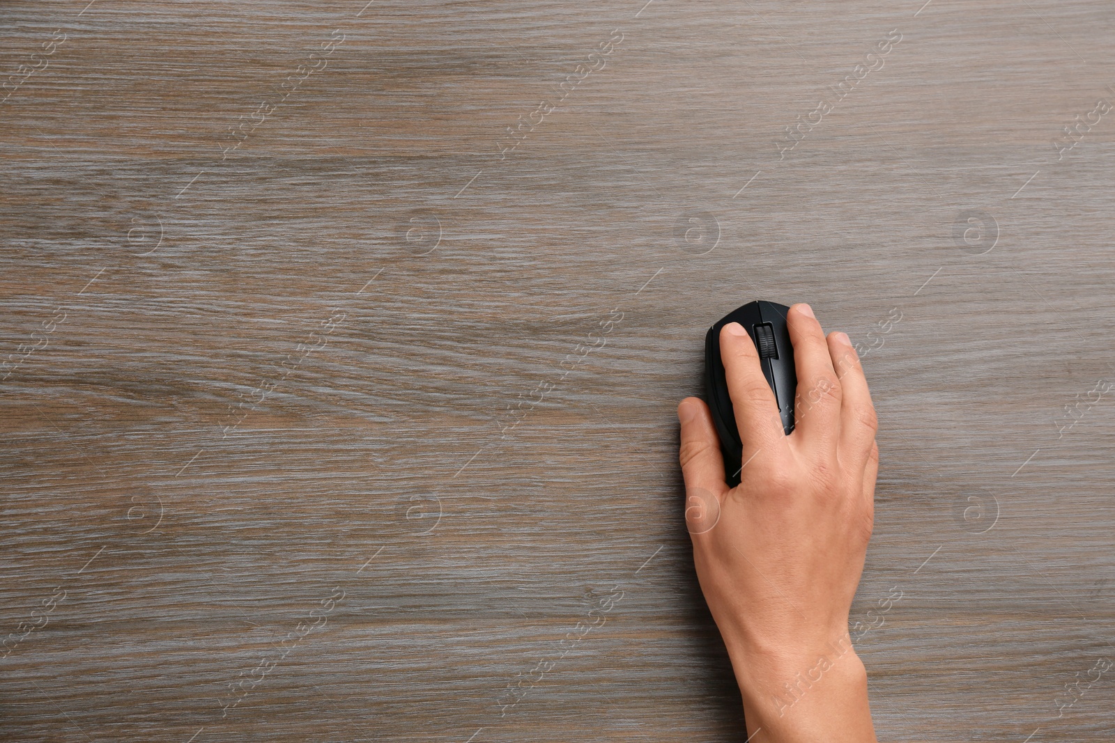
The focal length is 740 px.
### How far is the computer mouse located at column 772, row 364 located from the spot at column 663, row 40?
0.179m

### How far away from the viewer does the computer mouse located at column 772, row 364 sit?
0.357m

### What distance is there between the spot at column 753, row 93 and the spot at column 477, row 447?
0.231m

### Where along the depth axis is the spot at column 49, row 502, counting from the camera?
0.370m

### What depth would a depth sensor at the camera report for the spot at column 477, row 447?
0.373m

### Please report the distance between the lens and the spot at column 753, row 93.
0.387m

